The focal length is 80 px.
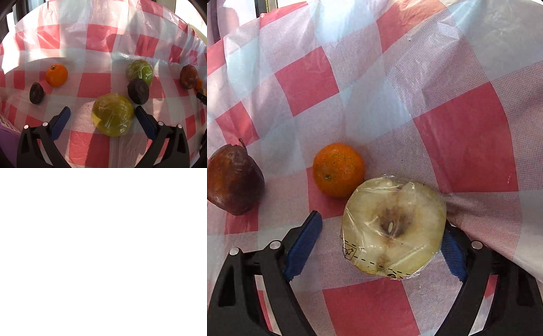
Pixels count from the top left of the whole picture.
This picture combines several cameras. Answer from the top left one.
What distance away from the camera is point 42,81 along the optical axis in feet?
0.447

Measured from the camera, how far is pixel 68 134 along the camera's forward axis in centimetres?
8.6

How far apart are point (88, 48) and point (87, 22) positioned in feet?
0.166

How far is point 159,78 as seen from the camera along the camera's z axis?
14.0 cm

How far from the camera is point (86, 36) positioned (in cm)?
11.7

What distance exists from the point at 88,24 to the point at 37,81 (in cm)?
15.9

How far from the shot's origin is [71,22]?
0.306 feet

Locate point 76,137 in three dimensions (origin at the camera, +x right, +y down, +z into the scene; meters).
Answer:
(-0.034, 0.069, 0.085)

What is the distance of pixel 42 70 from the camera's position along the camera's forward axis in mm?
137

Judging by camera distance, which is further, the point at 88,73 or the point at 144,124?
the point at 88,73

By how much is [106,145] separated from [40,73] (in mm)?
188

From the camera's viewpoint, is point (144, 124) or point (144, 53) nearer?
point (144, 124)

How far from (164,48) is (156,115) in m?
0.150

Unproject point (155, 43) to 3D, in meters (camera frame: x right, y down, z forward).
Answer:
(0.112, -0.089, 0.128)

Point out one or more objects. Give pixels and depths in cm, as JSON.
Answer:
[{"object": "glossy orange", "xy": [56, 75], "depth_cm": 11.0}, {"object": "green wrapped fruit", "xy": [140, 71], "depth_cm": 11.7}, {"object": "dark wrinkled fruit", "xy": [138, 91], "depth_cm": 9.4}]

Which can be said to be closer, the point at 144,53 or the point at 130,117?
the point at 130,117

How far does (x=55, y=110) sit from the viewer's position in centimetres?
10.6

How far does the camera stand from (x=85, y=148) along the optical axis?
0.077 meters
